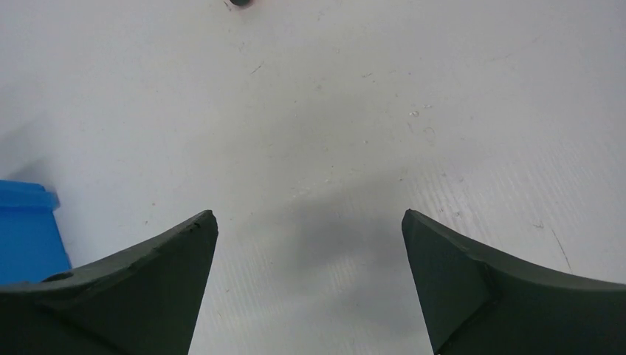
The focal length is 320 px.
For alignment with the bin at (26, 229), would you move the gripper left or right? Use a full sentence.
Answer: Relative to the gripper, the bin at (26, 229) is on the left.
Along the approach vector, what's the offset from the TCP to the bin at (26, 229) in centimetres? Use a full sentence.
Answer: Along the tool axis, the bin at (26, 229) sits beyond the tool tip by 5.4 cm.
